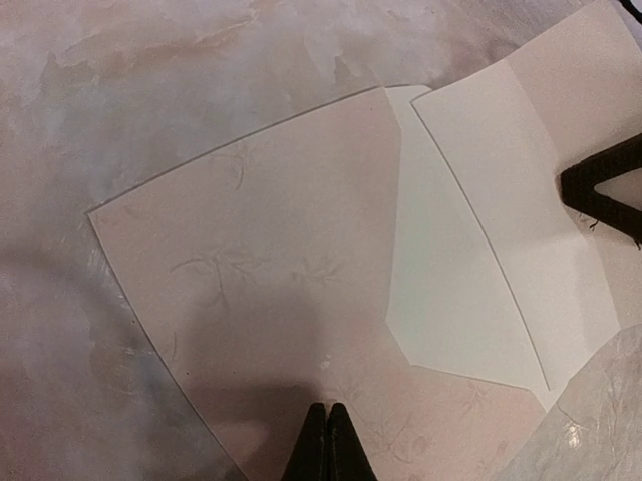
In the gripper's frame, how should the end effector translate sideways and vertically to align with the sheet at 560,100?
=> 0.10 meters to the right, 0.09 meters up
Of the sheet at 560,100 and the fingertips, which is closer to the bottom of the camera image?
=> the fingertips
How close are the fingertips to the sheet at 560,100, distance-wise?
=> 0.15 meters
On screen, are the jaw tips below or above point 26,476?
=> above
